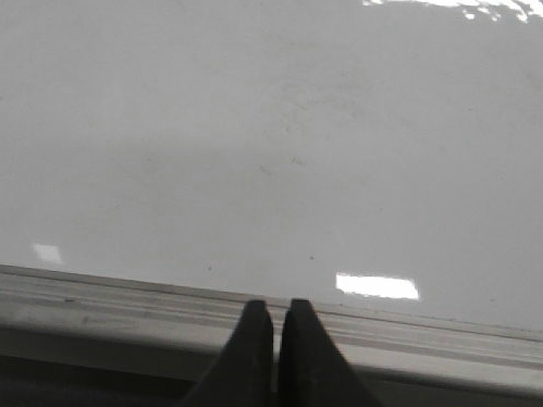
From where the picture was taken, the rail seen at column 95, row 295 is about 18.7 cm away.
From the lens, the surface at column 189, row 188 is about 18.8 cm away.
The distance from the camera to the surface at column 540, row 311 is 17.7 cm.
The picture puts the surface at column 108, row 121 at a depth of 19.1 cm.
